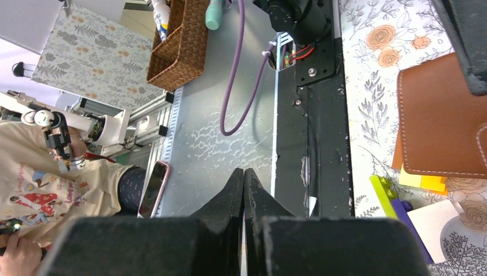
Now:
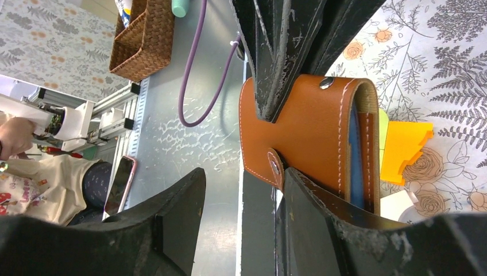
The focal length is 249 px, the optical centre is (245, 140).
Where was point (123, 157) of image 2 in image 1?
[157, 162]
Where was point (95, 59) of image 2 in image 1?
[130, 71]
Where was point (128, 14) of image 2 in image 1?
[165, 28]
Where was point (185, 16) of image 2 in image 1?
[218, 29]
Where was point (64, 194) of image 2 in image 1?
[102, 196]
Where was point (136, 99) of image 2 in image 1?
[170, 108]
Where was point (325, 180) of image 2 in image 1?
moved
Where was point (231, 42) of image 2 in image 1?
[263, 52]
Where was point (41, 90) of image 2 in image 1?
[83, 100]
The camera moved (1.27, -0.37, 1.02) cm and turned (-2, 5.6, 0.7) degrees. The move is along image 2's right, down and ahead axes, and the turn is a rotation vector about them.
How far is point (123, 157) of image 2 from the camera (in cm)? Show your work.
Match in image 1: (157, 162)
Lens distortion: small
Corrected for the turn = (157, 162) rotated by (2, -5.6, -0.7) degrees = (129, 155)
Shift in x = 129 - 123 = 6 px, too small to triangulate
Depth ≈ 63.5 cm
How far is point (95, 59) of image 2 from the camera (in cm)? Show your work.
Match in image 1: (130, 71)
Lens distortion: small
Corrected for the turn = (130, 71) rotated by (2, -5.6, -0.7) degrees = (97, 59)
Shift in x = 97 - 95 = 2 px, too small to triangulate
Depth ≈ 194.3 cm
